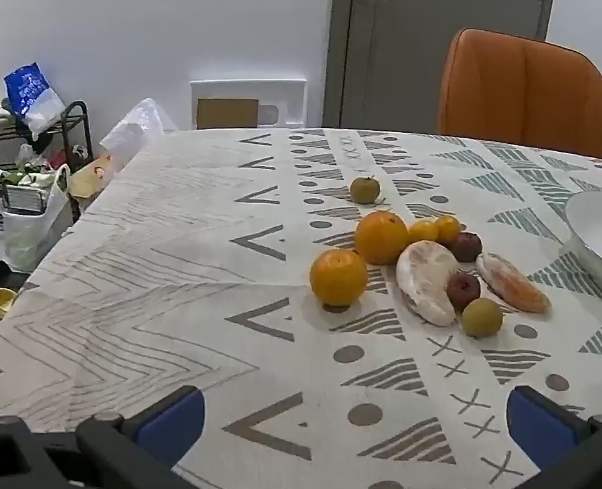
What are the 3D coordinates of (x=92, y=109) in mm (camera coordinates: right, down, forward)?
(-879, -569, 1726)

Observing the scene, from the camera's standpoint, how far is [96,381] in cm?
23.7

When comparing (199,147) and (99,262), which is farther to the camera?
(199,147)

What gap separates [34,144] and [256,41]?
98.7cm

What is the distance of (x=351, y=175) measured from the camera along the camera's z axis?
0.479m

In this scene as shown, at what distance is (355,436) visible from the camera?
0.214m

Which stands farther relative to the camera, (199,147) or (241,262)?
(199,147)

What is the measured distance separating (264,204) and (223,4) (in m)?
1.456

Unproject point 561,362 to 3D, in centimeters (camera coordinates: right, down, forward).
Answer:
(16.7, 7.5, 25.5)

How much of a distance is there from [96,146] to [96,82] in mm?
275

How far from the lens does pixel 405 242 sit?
0.341 meters

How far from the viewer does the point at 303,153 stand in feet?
1.743

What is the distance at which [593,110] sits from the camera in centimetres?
81.5

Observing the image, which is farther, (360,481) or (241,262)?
(241,262)

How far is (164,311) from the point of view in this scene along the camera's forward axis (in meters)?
0.292

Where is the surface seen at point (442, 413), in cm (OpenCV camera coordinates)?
(7.5, 9.1, 22.6)

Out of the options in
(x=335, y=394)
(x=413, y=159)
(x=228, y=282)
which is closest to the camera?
(x=335, y=394)

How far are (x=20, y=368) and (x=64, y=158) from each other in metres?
1.733

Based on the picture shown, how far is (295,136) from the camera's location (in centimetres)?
58.4

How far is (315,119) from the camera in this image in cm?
178.2

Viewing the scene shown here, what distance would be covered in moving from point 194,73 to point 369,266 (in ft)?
5.178

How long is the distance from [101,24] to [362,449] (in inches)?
73.29

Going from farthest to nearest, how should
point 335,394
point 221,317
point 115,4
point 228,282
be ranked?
point 115,4
point 228,282
point 221,317
point 335,394
